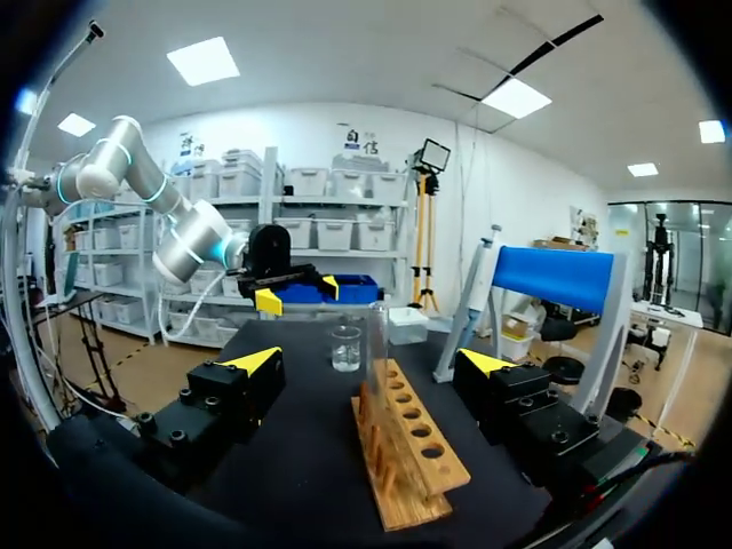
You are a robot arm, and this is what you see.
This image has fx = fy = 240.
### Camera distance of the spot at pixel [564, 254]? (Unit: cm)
It's 23.3 cm away.

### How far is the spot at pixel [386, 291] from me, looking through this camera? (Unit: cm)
Approximately 243.8 cm.

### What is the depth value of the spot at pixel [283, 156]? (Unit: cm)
That's 220.7 cm.

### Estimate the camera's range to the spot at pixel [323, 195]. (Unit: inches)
I'd say 72.7 in.

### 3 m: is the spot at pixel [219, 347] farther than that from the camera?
No

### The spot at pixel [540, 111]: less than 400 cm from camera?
Yes

